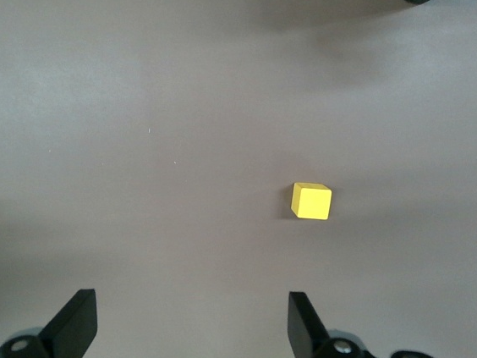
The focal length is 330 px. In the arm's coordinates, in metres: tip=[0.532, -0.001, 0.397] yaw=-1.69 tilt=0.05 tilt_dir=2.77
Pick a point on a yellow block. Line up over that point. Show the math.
Yellow block: at (311, 198)
Spot straight below the gripper: (211, 178)
Error right in the picture ≈ 0.158 m
Error up in the picture ≈ -0.027 m
Picture right, in the arm's axes = (cos(yaw), sin(yaw)) = (cos(-1.69), sin(-1.69)) = (-0.119, -0.993)
Picture up, in the arm's axes = (-sin(yaw), cos(yaw)) = (0.993, -0.119)
Move = error right * picture right + error up * picture up = 0.158 * (-0.119, -0.993) + (-0.027) * (0.993, -0.119) = (-0.046, -0.154) m
New position = tip + move = (0.532, -0.001) + (-0.046, -0.154) = (0.486, -0.155) m
Distance to move = sqrt((-0.046)^2 + (-0.154)^2) = 0.161 m
Lined up before the move (within 0.02 m)? 0.161 >= 0.02, so no
